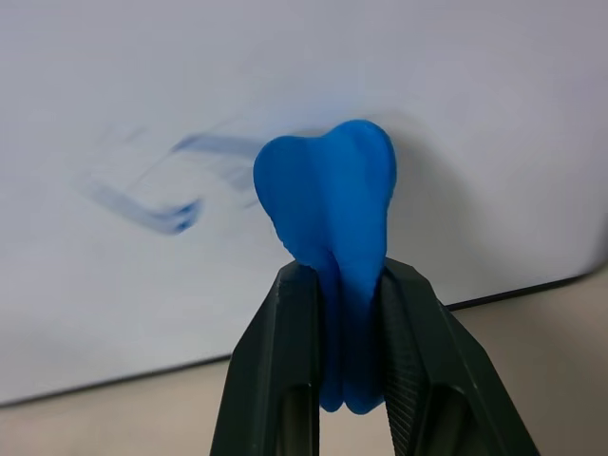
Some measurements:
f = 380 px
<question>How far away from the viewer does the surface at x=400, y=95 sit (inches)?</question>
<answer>Its depth is about 4 in.</answer>
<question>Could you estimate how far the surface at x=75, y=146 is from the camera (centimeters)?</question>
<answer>About 10 cm from the camera.</answer>
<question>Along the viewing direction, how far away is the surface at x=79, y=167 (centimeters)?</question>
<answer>10 cm from the camera.</answer>
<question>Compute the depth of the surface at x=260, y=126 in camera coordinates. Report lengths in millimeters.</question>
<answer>Looks like 100 mm.</answer>
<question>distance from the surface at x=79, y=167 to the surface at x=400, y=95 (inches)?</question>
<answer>3 in or so.</answer>
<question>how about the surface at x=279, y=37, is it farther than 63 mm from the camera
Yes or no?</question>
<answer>Yes.</answer>
